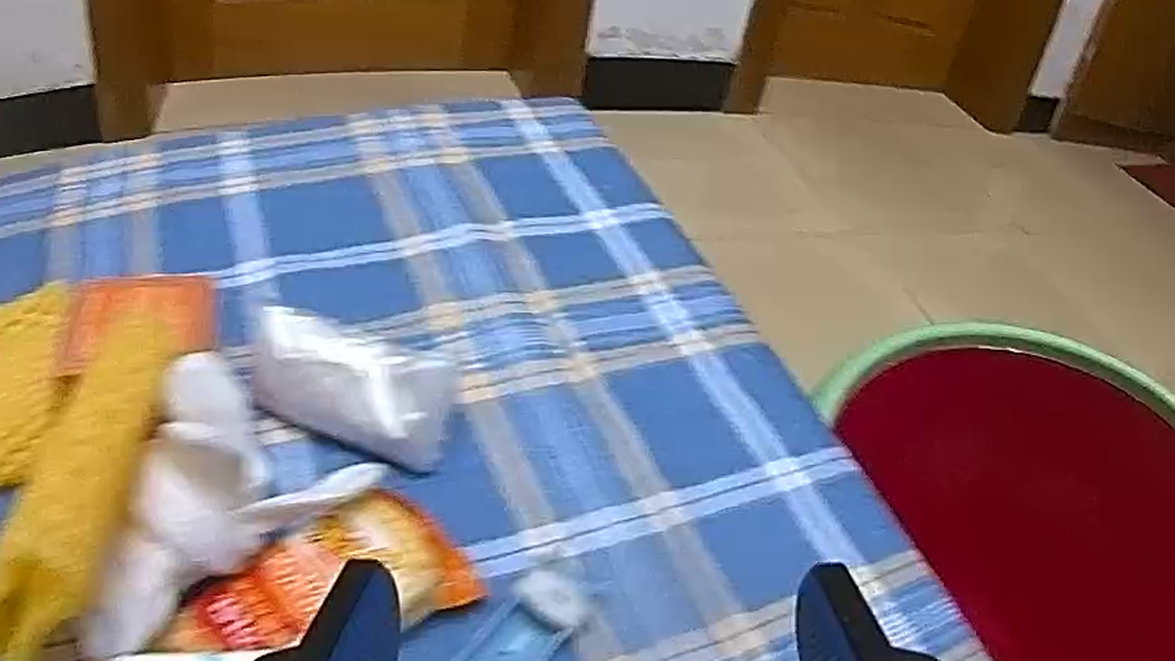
Vertical direction in the photo, the white tissue wad to the orange snack wrapper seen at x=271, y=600: down.
For the white tissue wad to be centred across the width of the image, it must move to the right.
